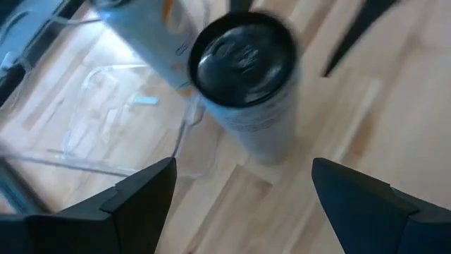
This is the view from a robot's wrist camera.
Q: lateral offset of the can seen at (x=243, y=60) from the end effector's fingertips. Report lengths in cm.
left 0.2 cm
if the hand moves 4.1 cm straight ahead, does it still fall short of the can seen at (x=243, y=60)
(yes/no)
no
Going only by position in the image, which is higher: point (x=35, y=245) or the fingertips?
the fingertips
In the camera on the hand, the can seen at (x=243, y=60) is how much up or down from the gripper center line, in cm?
up 4.9 cm
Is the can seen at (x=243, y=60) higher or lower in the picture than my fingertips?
higher
